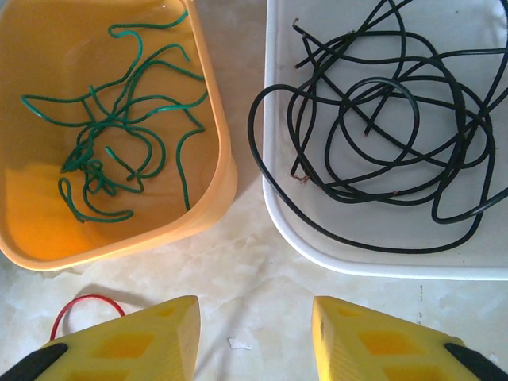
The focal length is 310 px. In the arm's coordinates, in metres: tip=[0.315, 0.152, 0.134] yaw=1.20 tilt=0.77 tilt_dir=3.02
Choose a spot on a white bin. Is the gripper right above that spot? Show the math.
White bin: at (382, 267)
Spot straight below the gripper: (298, 298)
Gap right in the image ≈ 0.045 m
Gap up in the image ≈ 0.016 m
Image right, in the arm's axes = (cos(yaw), sin(yaw)) = (cos(1.20), sin(1.20)) = (0.362, 0.932)
Image up, in the arm's axes = (-sin(yaw), cos(yaw)) = (-0.932, 0.362)
Move = gap right × image right + gap up × image up = 0.045 × (0.362, 0.932) + 0.016 × (-0.932, 0.362) = (0.001, 0.048) m
Goal = tip + move = (0.315, 0.152) + (0.001, 0.048) = (0.316, 0.200) m
Distance to move = √(0.001² + 0.048²) = 0.048 m
Lined up (within 0.02 m)? 0.048 ≥ 0.02, so no
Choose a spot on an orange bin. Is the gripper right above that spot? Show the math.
Orange bin: at (225, 175)
Spot straight below the gripper: (298, 298)
Gap right in the image ≈ -0.032 m
Gap up in the image ≈ 0.068 m
Image right, in the arm's axes = (cos(yaw), sin(yaw)) = (cos(1.20), sin(1.20)) = (0.362, 0.932)
Image up, in the arm's axes = (-sin(yaw), cos(yaw)) = (-0.932, 0.362)
Move = gap right × image right + gap up × image up = -0.032 × (0.362, 0.932) + 0.068 × (-0.932, 0.362) = (-0.075, -0.005) m
Goal = tip + move = (0.315, 0.152) + (-0.075, -0.005) = (0.240, 0.147) m
Distance to move = √((-0.075)² + (-0.005)²) = 0.075 m
Lined up (within 0.02 m)? 0.075 ≥ 0.02, so no
